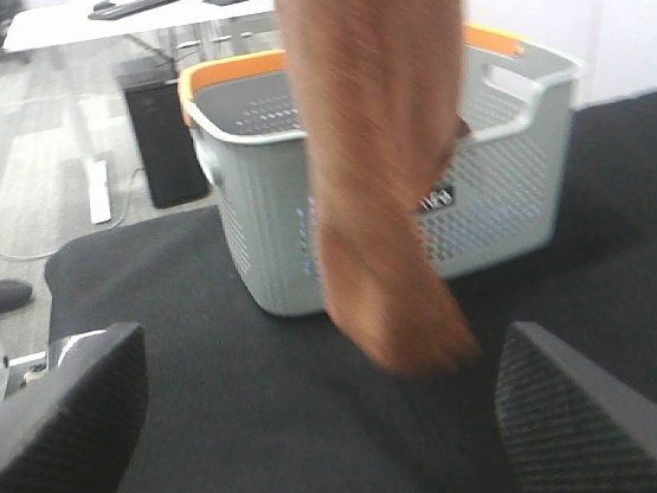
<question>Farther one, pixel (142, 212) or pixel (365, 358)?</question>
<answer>pixel (142, 212)</answer>
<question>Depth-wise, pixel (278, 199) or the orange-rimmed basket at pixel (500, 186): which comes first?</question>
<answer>pixel (278, 199)</answer>
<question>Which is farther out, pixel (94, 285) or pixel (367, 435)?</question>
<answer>pixel (94, 285)</answer>
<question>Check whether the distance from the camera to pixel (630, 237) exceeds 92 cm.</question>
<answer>no</answer>
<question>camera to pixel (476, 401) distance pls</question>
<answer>41.2 cm</answer>
